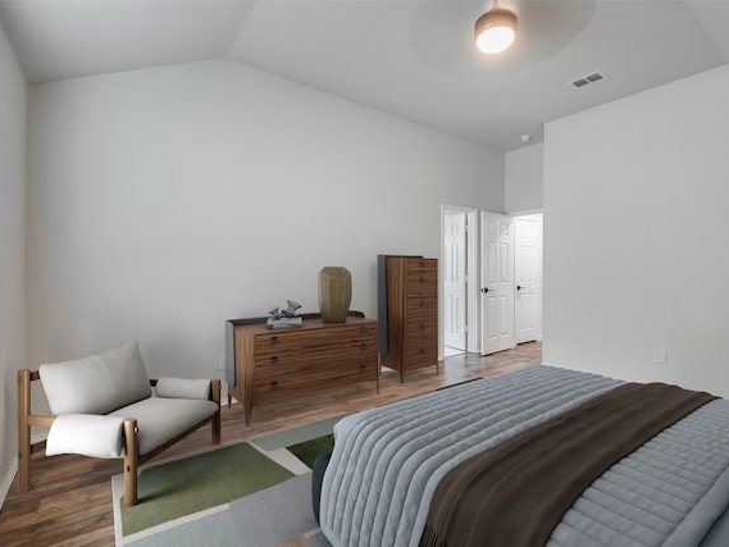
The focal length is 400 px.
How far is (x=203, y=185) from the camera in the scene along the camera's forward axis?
11.2 ft

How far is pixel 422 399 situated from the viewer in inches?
75.0

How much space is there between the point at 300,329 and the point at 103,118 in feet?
7.14

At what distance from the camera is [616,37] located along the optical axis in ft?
9.44

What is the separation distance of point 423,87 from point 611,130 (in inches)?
78.3

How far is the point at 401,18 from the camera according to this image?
2.77 metres

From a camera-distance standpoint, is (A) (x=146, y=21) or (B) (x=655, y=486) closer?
(B) (x=655, y=486)

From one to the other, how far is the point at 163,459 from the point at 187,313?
47.0 inches

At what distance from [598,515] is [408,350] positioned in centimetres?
324

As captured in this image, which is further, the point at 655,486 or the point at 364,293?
the point at 364,293

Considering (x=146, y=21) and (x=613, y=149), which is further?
(x=613, y=149)

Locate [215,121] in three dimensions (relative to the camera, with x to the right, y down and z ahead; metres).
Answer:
(-1.28, -1.32, 3.47)

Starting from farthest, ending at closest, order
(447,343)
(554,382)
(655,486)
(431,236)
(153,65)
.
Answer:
(447,343) > (431,236) > (153,65) > (554,382) > (655,486)

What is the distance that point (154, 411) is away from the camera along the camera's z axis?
2.33 m

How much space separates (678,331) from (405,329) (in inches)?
99.3

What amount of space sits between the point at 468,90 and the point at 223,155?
7.85ft

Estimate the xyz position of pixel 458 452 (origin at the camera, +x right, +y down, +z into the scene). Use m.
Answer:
(0.33, 0.62, 1.37)

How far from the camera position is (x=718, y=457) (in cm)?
128

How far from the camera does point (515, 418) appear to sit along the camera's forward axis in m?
1.65

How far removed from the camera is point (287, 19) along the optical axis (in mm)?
2895

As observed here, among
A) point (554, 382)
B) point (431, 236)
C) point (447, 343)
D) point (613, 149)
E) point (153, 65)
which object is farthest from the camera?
point (447, 343)

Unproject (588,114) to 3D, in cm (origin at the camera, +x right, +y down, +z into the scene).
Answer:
(239, -169, 415)

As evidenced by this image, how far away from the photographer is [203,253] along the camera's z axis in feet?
11.2
